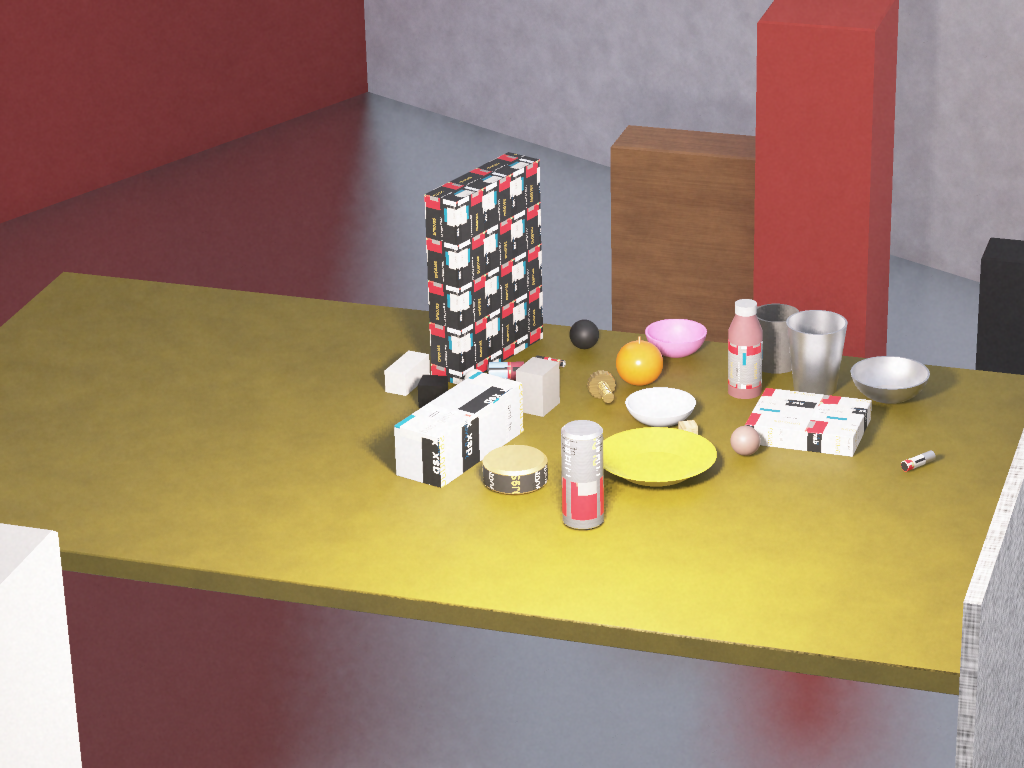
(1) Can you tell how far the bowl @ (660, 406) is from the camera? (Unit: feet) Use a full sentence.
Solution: From the lens, the bowl @ (660, 406) is about 13.0 feet away.
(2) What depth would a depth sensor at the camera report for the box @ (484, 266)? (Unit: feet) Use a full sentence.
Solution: Looking through the camera, the box @ (484, 266) is about 13.2 feet away.
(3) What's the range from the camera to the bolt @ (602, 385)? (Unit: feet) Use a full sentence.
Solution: The distance from the camera to the bolt @ (602, 385) is 13.0 feet.
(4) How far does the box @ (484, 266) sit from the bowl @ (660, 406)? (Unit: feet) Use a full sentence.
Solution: A string stretched from the bowl @ (660, 406) to the box @ (484, 266) would measure 1.0 feet.
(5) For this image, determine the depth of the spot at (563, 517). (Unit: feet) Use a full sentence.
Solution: The distance between the camera and the spot at (563, 517) comes out to 12.0 feet.
